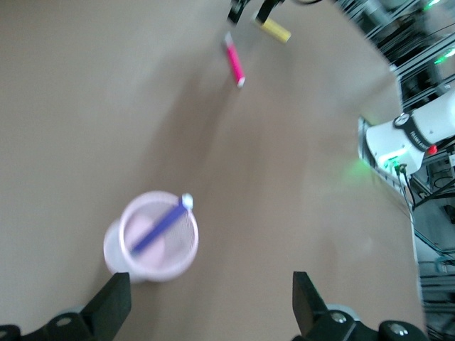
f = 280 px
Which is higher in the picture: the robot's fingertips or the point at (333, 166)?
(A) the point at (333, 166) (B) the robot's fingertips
(A) the point at (333, 166)

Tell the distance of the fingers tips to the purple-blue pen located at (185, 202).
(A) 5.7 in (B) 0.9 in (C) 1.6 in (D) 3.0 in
(A) 5.7 in

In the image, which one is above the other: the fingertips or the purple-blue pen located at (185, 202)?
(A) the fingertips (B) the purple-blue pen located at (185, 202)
(B) the purple-blue pen located at (185, 202)

